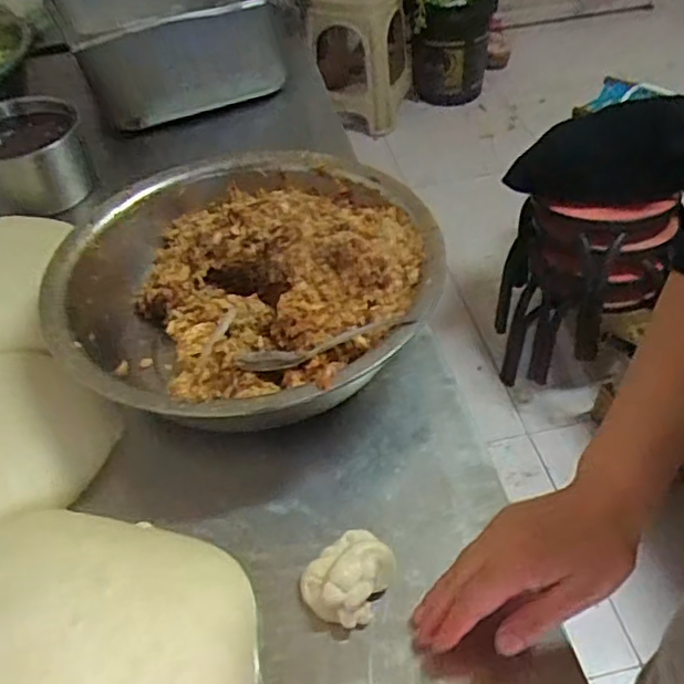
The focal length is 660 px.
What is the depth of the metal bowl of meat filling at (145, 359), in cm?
62.2
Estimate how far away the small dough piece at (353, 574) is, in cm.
46.8
